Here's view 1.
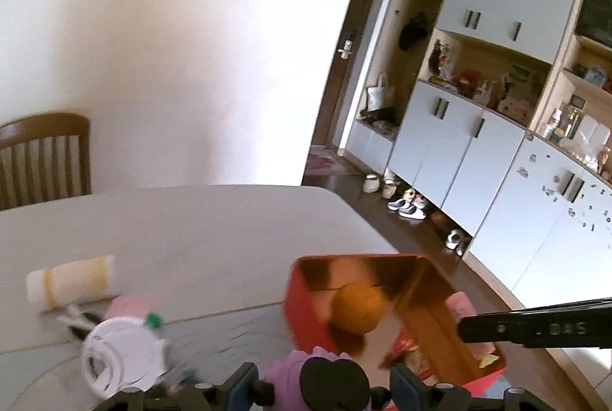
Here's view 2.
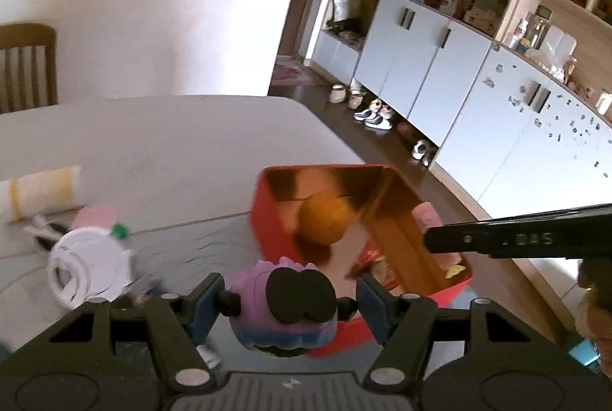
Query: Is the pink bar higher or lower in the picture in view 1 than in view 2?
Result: lower
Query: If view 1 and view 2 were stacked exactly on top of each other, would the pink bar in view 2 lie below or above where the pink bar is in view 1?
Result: above
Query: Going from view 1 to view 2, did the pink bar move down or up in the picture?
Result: up
